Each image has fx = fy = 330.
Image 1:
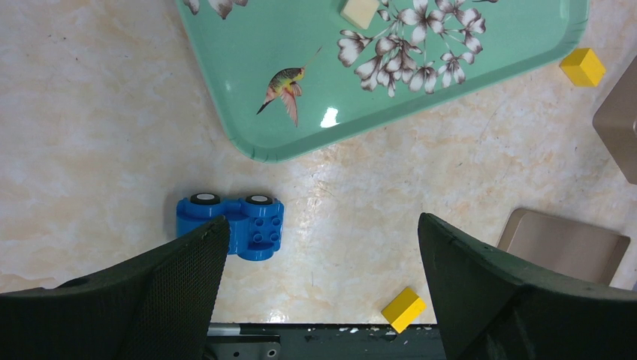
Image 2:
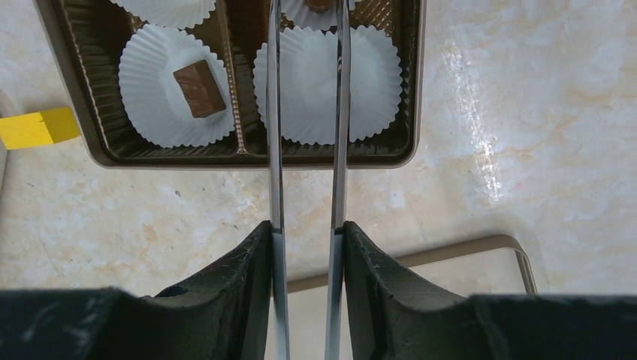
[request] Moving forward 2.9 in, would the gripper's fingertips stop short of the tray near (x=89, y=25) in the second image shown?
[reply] Yes
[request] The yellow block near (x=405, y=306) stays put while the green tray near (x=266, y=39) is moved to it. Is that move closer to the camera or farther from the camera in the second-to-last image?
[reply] farther
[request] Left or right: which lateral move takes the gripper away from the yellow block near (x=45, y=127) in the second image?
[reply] right
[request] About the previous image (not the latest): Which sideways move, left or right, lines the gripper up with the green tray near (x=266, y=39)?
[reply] left
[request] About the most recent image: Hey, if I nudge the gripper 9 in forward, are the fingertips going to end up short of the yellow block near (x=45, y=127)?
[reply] No
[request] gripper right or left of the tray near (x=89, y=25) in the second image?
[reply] right
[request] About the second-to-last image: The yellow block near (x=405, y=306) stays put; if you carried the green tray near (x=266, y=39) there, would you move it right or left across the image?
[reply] right
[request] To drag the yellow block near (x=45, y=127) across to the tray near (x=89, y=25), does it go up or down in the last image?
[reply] up
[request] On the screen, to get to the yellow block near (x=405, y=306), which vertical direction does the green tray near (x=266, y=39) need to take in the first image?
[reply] down
